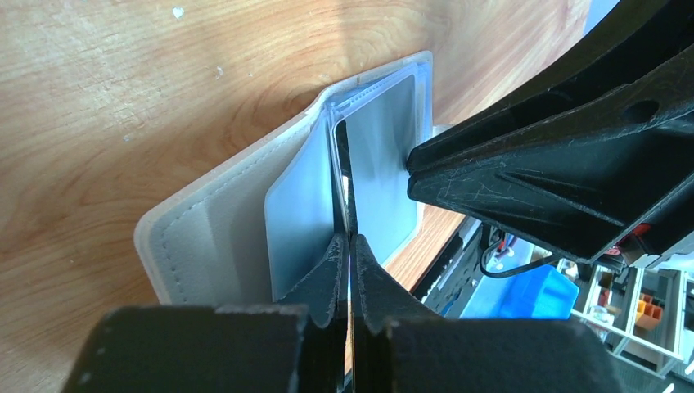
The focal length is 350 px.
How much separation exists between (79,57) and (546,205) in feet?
0.509

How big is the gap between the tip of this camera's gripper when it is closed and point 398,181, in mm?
45

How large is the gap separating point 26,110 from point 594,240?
0.586 ft

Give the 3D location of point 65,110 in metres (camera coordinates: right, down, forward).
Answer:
(-0.057, -0.018, 0.069)

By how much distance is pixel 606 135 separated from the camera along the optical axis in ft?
0.359

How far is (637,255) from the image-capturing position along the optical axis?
0.447ft

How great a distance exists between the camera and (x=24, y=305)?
74 millimetres

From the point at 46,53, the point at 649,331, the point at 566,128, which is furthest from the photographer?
the point at 649,331

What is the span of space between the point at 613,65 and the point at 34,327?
18.9 centimetres

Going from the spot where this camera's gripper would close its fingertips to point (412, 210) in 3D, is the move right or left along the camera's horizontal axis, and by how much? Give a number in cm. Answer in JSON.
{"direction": "right", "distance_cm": 3.4}

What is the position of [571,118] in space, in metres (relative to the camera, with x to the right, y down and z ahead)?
(0.074, -0.028, 0.119)

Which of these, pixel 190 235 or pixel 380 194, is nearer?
pixel 190 235

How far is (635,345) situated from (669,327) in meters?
0.455

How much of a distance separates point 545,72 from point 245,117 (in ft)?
0.391

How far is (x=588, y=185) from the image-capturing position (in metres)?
0.134

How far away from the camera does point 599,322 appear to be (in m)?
3.973

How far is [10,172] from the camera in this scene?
0.066 m

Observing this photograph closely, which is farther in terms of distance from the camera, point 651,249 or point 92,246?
point 651,249

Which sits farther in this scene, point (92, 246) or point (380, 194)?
point (380, 194)

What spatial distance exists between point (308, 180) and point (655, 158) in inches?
4.62

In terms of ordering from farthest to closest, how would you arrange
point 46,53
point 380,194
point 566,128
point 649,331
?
point 649,331 > point 380,194 > point 566,128 > point 46,53

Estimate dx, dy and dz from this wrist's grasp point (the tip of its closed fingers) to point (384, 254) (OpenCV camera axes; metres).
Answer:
(0.018, 0.011, 0.040)

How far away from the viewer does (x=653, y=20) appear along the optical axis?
0.118 meters

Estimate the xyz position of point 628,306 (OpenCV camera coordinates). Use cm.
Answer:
(319.4, 124.0, 406.5)

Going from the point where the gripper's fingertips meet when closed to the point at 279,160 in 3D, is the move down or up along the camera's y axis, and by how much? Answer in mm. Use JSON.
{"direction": "up", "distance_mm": 30}

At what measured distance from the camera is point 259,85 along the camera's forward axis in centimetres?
10.4

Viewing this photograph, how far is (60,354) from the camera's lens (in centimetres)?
8.2
